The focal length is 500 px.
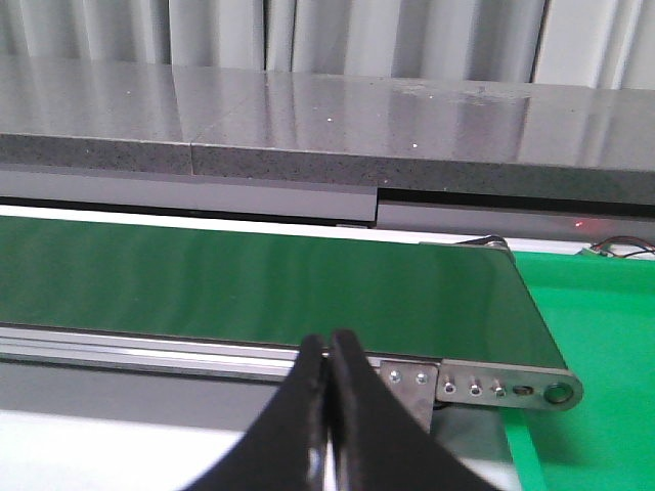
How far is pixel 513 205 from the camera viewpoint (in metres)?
0.61

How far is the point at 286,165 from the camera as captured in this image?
0.59 metres

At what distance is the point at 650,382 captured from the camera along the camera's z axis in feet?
1.26

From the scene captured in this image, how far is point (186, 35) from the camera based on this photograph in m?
1.20

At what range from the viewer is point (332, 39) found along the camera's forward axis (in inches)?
46.74

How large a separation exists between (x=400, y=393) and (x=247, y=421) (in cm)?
10.9

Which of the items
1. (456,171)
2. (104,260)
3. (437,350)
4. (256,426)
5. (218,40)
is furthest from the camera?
(218,40)

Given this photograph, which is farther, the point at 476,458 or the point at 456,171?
the point at 456,171

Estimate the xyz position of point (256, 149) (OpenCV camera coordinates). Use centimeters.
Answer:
(-7.9, -9.8, 58.8)

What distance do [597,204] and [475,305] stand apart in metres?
0.34

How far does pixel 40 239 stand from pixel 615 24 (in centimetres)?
114.3

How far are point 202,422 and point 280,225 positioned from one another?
12.59 inches

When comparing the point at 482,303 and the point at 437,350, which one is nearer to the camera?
the point at 437,350

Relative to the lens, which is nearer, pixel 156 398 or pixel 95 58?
pixel 156 398

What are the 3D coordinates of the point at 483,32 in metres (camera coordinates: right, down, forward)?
(0.357, -0.452, 1.140)

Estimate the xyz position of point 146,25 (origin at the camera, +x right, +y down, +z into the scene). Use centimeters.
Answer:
(-41.1, -48.3, 117.7)

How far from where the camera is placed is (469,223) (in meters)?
0.62

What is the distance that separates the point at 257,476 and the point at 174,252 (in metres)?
0.36

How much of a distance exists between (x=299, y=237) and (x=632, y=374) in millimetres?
283

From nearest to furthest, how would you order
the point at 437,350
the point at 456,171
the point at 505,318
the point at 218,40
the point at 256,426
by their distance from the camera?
the point at 256,426
the point at 437,350
the point at 505,318
the point at 456,171
the point at 218,40

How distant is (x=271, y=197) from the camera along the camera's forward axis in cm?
62.5

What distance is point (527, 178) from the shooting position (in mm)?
572

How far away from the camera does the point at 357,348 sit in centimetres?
10.1
